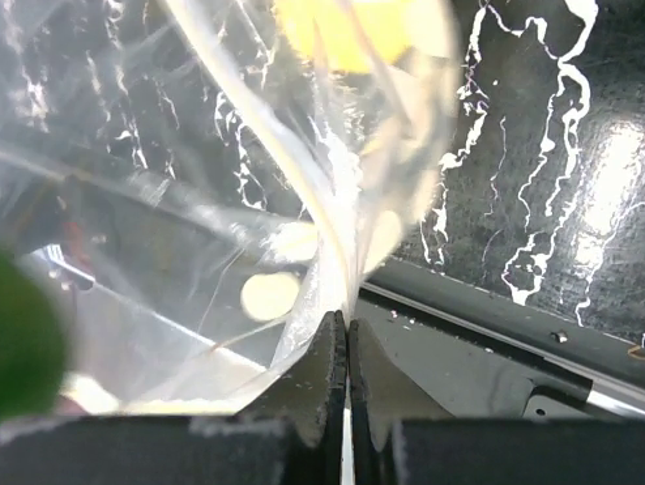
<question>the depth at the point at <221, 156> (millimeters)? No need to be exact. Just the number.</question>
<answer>405</answer>
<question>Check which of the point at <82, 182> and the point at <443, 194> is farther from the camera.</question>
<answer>point at <82, 182></answer>
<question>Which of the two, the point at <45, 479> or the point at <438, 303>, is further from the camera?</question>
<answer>point at <438, 303></answer>
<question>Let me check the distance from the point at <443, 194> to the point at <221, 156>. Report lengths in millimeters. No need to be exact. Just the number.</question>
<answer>182</answer>
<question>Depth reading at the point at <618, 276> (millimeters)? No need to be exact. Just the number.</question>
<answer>275</answer>
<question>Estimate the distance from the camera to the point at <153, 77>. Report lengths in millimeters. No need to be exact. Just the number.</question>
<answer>412</answer>
